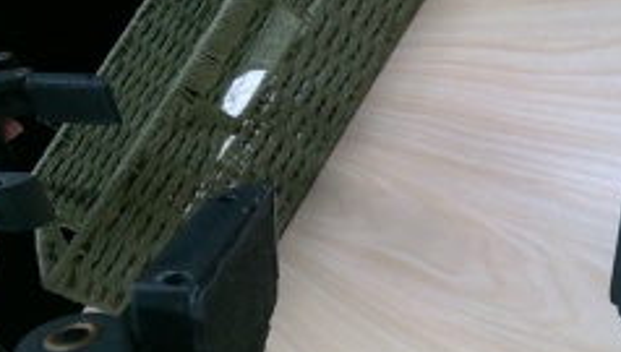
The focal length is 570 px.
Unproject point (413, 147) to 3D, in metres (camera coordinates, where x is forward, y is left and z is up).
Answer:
(0.354, -0.066, 0.018)

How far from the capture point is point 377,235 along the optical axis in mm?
341

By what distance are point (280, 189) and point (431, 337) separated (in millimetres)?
175

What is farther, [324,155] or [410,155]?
[324,155]

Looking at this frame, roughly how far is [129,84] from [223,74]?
254 millimetres

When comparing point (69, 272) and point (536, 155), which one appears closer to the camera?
point (536, 155)

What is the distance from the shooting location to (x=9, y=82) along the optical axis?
0.286 metres

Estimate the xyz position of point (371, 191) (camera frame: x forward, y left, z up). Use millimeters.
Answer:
(366, -41, -10)

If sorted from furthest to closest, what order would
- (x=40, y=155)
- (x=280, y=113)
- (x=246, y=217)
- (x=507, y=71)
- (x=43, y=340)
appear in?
(x=40, y=155), (x=280, y=113), (x=507, y=71), (x=246, y=217), (x=43, y=340)

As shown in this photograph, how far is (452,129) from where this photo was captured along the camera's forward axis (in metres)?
0.334

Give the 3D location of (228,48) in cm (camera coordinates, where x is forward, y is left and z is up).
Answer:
(37.6, 5.1, 8.2)

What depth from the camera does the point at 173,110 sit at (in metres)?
0.370

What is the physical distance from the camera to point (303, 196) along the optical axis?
421 mm

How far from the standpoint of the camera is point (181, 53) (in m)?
0.616

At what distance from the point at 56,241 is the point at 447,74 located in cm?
30.3

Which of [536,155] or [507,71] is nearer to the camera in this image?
[536,155]

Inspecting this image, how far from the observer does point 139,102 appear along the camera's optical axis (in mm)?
608

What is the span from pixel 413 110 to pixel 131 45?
0.340m

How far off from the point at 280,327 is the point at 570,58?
24.0 centimetres

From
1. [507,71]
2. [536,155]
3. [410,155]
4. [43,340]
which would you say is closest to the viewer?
[43,340]

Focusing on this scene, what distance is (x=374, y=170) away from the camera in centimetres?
37.5

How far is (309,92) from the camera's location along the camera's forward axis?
408 mm

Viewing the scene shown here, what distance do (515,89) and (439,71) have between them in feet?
0.240
